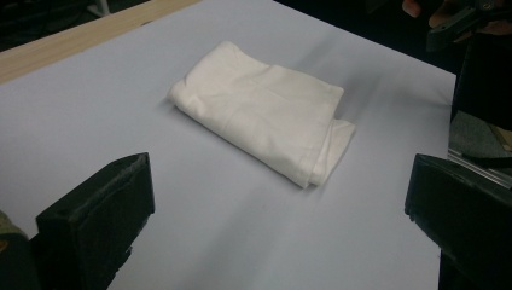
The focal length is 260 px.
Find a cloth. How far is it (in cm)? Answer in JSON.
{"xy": [266, 121], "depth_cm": 30.2}
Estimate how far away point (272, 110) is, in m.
0.32
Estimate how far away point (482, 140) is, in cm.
145.7
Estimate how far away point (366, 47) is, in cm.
51.2
